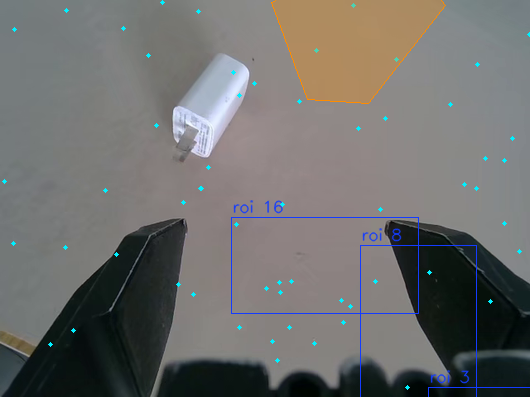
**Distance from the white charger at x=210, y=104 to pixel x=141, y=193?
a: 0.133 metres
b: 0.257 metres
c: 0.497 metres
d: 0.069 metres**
d

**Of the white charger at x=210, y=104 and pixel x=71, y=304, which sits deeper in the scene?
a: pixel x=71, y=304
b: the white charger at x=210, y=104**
b

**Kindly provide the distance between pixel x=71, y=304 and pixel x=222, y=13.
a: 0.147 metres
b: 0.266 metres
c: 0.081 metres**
b

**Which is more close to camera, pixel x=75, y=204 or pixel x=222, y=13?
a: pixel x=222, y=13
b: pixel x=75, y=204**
b

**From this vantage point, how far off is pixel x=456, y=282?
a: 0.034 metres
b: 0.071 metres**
b

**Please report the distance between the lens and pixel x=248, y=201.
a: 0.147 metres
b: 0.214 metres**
b

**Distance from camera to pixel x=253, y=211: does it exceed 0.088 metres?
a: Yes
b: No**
a

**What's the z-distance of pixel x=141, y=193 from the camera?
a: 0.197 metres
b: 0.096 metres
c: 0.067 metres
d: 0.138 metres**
a

